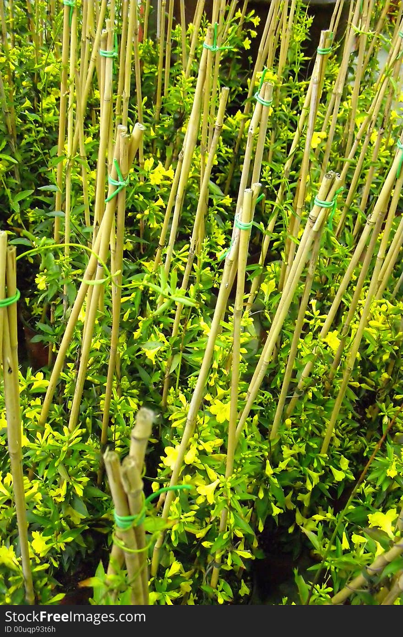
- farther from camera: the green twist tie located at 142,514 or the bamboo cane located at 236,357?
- the bamboo cane
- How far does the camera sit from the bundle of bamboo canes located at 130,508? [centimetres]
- 62.4 centimetres
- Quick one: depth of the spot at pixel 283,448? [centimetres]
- 115.7 centimetres
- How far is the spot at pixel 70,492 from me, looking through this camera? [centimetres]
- 105.3 centimetres
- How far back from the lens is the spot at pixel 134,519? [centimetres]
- 62.5 centimetres
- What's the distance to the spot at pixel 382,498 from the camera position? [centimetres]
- 109.1 centimetres
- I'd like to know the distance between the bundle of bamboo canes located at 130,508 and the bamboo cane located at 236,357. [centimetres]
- 31.8 centimetres
